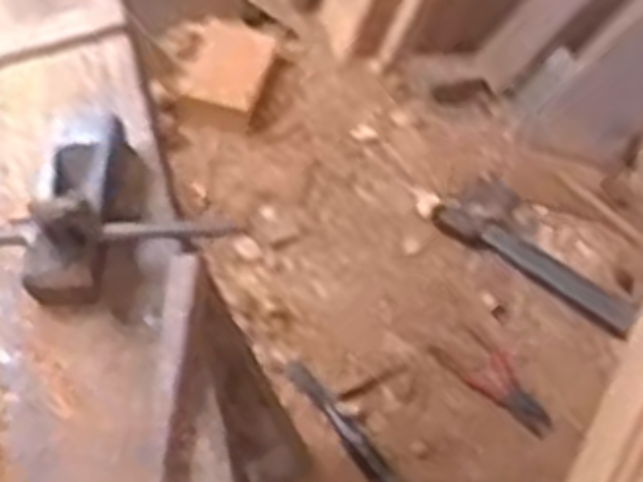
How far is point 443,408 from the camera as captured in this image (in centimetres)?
169.3

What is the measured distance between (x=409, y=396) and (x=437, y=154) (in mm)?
405

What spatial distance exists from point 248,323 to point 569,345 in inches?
17.58

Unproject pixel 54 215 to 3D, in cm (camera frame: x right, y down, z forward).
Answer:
(-23.0, -2.1, 111.1)

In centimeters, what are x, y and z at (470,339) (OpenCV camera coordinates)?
(20.7, 13.6, 174.0)

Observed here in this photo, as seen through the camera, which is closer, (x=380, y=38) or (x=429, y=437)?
(x=429, y=437)

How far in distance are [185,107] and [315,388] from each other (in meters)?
0.505

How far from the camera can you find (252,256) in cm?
182.9

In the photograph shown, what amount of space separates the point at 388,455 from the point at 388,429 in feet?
0.118

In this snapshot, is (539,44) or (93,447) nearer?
(93,447)

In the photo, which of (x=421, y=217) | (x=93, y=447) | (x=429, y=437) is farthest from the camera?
(x=421, y=217)

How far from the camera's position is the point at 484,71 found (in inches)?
76.67

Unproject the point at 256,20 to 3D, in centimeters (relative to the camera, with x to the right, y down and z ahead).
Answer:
(-10.1, -34.6, 205.1)

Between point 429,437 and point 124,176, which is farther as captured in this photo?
point 429,437

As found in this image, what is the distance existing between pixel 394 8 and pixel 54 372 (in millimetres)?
1052

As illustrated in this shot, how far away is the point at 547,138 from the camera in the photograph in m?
1.878

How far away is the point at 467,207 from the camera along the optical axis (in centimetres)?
184.0

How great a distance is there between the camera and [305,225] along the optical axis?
6.113ft

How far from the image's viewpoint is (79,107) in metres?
1.278

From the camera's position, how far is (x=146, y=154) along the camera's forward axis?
122.3 cm

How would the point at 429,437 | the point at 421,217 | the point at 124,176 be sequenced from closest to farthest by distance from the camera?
the point at 124,176, the point at 429,437, the point at 421,217

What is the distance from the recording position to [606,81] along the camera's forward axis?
184.7 centimetres

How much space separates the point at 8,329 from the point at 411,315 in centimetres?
75.6
